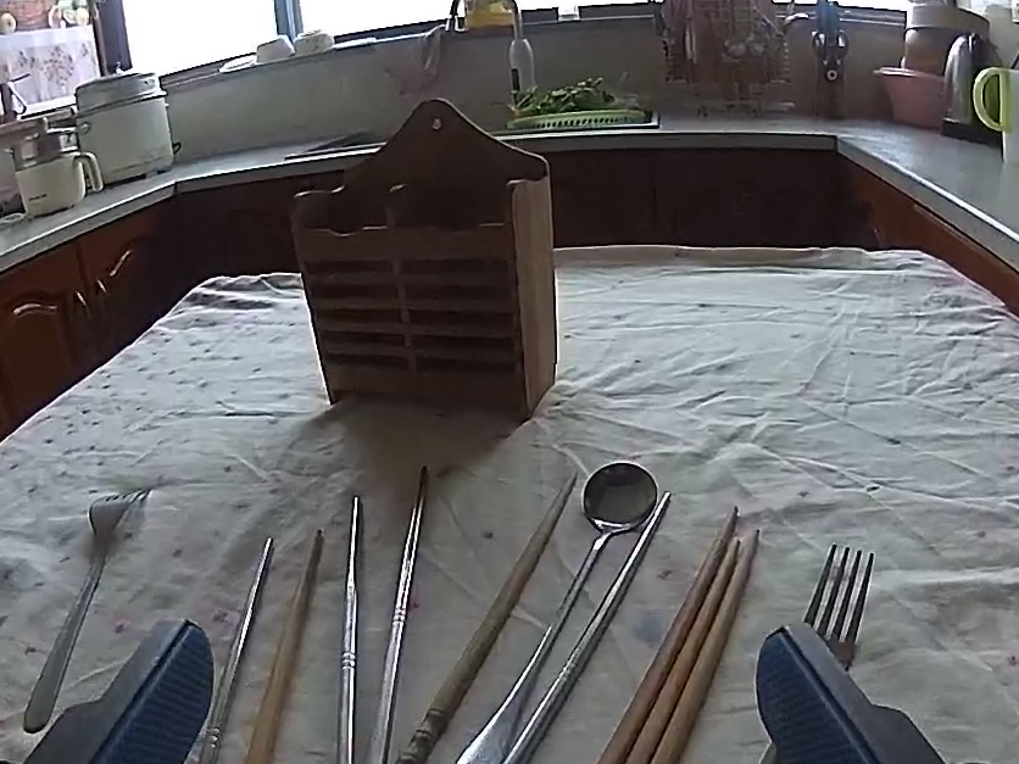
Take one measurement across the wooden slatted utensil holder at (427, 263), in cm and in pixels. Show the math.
Real span ≈ 19.1 cm
Edges: (416, 108), (431, 404)
Span in the image = √((431 − 416)² + (404 − 108)²) = 296 px
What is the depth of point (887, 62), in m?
1.514
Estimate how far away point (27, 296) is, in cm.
118.3
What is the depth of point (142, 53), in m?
2.199
